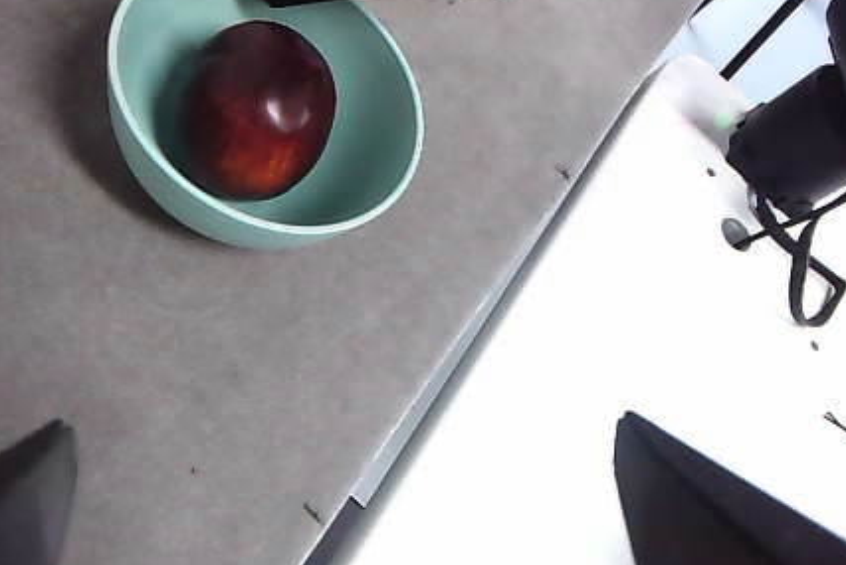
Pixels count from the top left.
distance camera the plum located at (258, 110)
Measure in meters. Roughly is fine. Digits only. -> 0.32
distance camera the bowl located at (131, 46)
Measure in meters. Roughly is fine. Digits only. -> 0.33
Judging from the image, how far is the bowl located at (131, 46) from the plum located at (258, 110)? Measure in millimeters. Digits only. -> 58
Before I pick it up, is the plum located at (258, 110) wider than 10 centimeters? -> no
